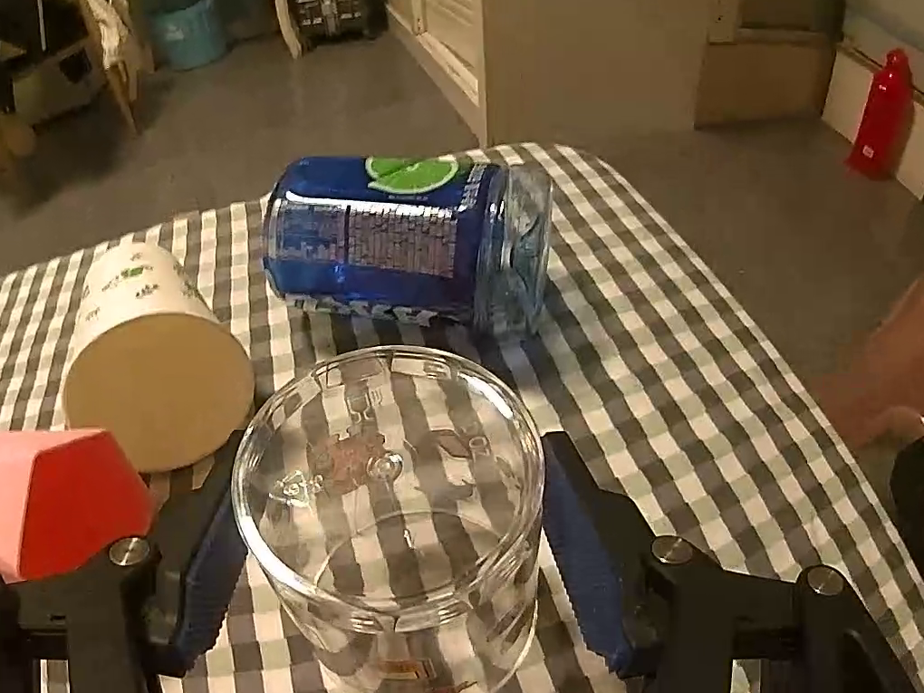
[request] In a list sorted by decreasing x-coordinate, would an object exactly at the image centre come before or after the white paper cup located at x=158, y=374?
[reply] Before.
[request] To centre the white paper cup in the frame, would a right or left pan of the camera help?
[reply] Left.
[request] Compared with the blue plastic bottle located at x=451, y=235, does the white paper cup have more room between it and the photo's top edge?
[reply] Yes.
